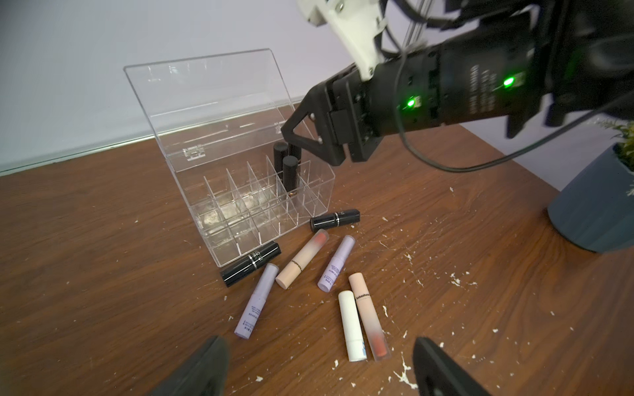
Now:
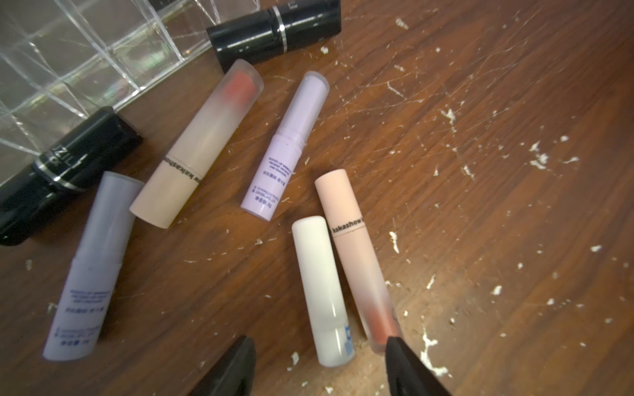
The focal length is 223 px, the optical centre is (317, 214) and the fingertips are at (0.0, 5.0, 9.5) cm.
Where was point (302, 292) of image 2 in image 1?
[341, 326]
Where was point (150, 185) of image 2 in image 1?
[286, 269]
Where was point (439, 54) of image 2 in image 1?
[402, 231]
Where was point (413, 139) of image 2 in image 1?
[392, 265]
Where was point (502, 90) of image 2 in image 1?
[433, 248]
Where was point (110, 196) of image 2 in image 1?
[270, 271]
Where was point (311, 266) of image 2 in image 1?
[346, 312]
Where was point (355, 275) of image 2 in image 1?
[366, 319]
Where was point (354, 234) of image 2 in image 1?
[365, 300]
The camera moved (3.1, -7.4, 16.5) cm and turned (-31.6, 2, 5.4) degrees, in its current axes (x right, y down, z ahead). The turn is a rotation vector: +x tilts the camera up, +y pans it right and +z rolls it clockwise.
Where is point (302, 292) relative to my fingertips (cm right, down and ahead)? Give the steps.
Same point in image 1: (341, 326)
Lens distortion: small, but non-square pixels can throw off triangulation
Depth by eye ≈ 12.6 cm
Right of the camera ≈ -0.9 cm
Down from the camera ≈ 4.1 cm
From the fingertips = (right, down, depth) − fingertips = (-0.9, 4.1, 12.6) − (0.0, 5.0, 9.5) = (-0.9, -0.9, 3.1) cm
Is that point where the fingertips would close? no
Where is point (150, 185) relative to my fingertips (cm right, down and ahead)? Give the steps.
Same point in image 1: (286, 269)
Lens distortion: small
Corrected for the turn = (286, 269) rotated by (31.6, -2, -5.4) degrees = (277, 146)
Parallax in x = 277 − 150 = 127 px
Pixels from centre = 277 − 317 = -40 px
Depth = (focal length × move right − pixels from centre × move ahead) / parallax = (223 × 3.1 − (-40) × 16.5) / 127 = (691.3 − (-660)) / 127 = 1351.3 / 127 = 10.6 cm
Right of the camera = (x − centre x) × depth / focal length = (150 − 317) × 10.6 / 223 = -7.9 cm
Down from the camera = (y − centre y) × depth / focal length = (185 − 214) × 10.6 / 223 = -1.4 cm
From the fingertips = (right, down, depth) − fingertips = (-7.9, -1.4, 10.6) − (0.0, 5.0, 9.5) = (-7.9, -6.4, 1.1) cm
Is that point where the fingertips would close? no
